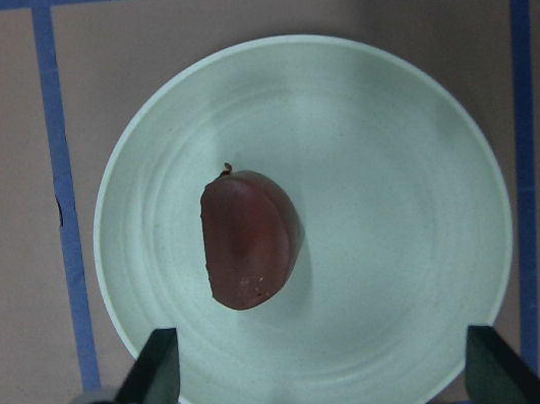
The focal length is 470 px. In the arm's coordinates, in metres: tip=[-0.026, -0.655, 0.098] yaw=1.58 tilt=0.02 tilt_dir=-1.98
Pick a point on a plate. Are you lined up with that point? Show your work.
Plate: pixel (388, 173)
Spot straight below the gripper: (308, 261)
Offset right in the image: about 0.041 m
Offset up in the image: about 0.047 m
Image right, in the arm's axes = (cos(yaw), sin(yaw)) = (cos(1.58), sin(1.58)) = (-0.009, 1.000)
Image up, in the arm's axes = (-sin(yaw), cos(yaw)) = (-1.000, -0.009)
Move = offset right * image right + offset up * image up = 0.041 * (-0.009, 1.000) + 0.047 * (-1.000, -0.009) = (-0.047, 0.041) m
Target = tip + move = (-0.026, -0.655) + (-0.047, 0.041) = (-0.073, -0.614) m
Distance to move = sqrt((-0.047)^2 + 0.041^2) = 0.062 m
Lined up (within 0.02 m)? 0.062 >= 0.02, so no
